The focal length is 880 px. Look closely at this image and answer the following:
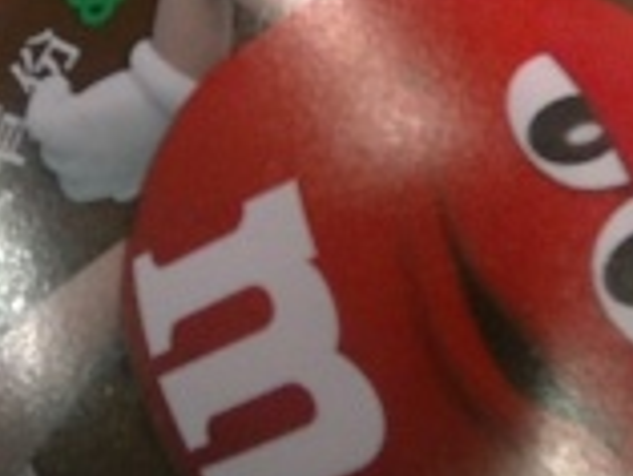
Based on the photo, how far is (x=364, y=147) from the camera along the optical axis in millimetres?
46

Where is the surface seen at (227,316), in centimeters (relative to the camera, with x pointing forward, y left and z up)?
(4.5, 0.5, -0.4)

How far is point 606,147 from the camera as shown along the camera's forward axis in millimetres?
46

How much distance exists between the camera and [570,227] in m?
0.046

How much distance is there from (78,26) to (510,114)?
0.023 meters

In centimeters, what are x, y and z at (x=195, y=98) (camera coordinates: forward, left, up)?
(4.5, 0.6, 0.7)

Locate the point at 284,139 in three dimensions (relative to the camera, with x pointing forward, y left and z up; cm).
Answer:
(4.5, 0.2, 0.5)

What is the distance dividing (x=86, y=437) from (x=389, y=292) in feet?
0.055

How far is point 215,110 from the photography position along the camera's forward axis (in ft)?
0.148

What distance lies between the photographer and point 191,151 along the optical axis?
0.045 metres

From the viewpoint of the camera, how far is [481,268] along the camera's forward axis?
4.5 centimetres

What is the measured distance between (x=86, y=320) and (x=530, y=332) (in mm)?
22

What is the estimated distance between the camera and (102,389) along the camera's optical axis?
4.4cm

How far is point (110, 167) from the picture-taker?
45 mm

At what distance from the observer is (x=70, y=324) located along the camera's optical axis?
44 mm

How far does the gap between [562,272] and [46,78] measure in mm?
28
